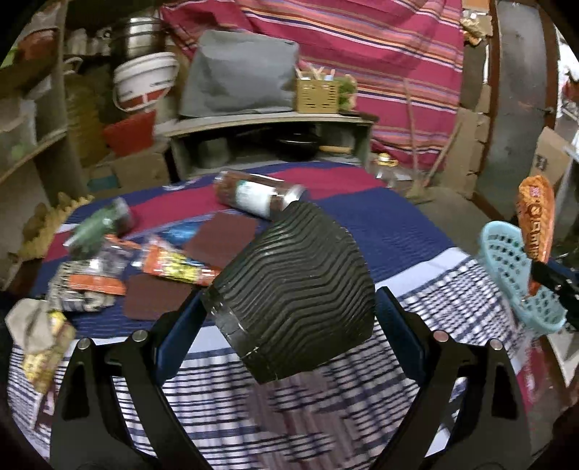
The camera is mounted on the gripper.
What is the Euclidean distance between the black ribbed paper cup at x=293, y=289 and pixel x=240, y=364? Tell me briefly.
Straight line: 0.127 m.

whether the black ribbed paper cup at x=293, y=289 is farther from the viewer than the striped tablecloth at x=398, y=231
No

Pixel x=240, y=364 — depth? Tell me briefly.
About 0.164 m.

closest to cam between pixel x=212, y=172 and the green jar at x=101, y=224? Answer in a sentence.
That's the green jar at x=101, y=224.

Which object has the greater depth, pixel x=471, y=171 or the brown jar at x=257, y=197? Tell me briefly.
Farther: pixel x=471, y=171

Looking at this photo, what's the depth of pixel x=294, y=332? Tell me briefly.
Approximately 0.083 m.

Can you tell how far pixel x=327, y=102 is from the camera? Tell me briefly.
Somewhere near 0.720 m.

